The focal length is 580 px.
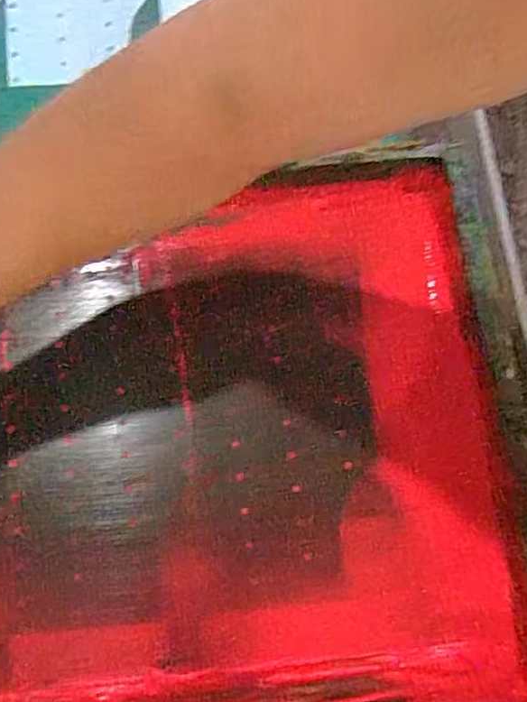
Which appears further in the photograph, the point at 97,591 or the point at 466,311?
the point at 466,311

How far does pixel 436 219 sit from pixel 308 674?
412 millimetres

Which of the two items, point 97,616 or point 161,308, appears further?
point 161,308

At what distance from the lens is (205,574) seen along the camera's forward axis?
468mm

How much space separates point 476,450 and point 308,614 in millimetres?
199

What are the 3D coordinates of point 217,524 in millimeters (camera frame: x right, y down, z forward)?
(-44, 156, 484)

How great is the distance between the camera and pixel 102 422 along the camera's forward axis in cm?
48.8

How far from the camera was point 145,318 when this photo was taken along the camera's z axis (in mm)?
529

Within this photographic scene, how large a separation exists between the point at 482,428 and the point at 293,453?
16.0 centimetres

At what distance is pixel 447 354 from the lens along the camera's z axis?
1.759 ft

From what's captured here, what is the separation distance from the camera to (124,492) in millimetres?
476

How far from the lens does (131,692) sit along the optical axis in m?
0.420

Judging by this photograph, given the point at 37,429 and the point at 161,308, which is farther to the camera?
the point at 161,308

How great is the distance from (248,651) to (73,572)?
158 mm

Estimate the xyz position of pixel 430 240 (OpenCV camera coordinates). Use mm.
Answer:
(144, -91, 565)

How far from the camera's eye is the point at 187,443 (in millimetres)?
498

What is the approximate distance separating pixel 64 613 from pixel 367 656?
252 millimetres

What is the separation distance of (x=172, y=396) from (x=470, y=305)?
0.904ft

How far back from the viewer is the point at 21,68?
587mm

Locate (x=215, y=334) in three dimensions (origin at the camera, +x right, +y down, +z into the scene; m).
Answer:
(-0.050, -0.008, 0.539)

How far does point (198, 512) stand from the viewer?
1.589 feet
